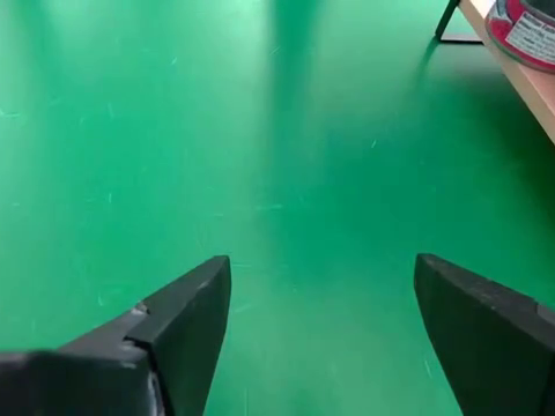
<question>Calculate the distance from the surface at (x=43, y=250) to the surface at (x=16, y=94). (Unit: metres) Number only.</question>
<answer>0.125</answer>
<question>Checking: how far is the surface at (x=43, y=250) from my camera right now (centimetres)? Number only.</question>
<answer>19.7</answer>
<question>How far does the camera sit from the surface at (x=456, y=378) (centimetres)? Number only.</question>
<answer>8.5</answer>
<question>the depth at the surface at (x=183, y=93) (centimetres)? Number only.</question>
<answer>27.2</answer>
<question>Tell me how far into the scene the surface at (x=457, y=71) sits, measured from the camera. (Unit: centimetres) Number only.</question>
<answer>32.6</answer>
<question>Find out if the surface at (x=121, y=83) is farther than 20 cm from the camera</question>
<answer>Yes.</answer>
